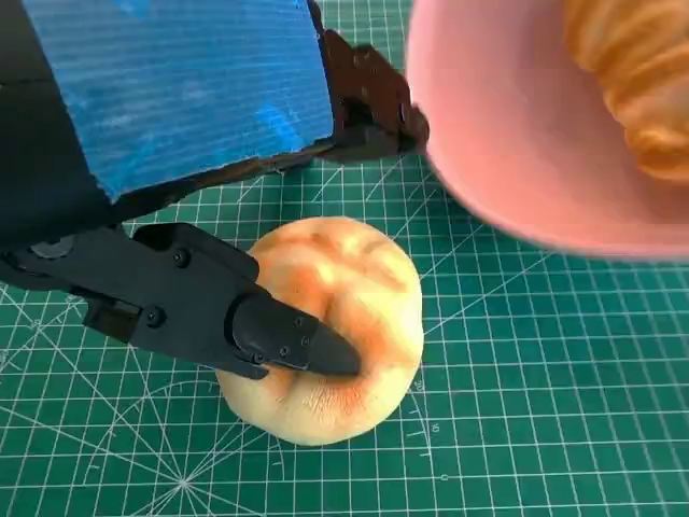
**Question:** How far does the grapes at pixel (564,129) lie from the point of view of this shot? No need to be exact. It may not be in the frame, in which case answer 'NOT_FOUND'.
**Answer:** NOT_FOUND

**Question:** Depth estimate for the bun at pixel (345,312), please. No need to be exact. It may not be in the frame, in which case answer 'NOT_FOUND'.
**Answer:** 12 cm

**Question:** Tell me the distance between point (545,364) and point (629,301). No need to be exact.
**Answer:** 5 cm

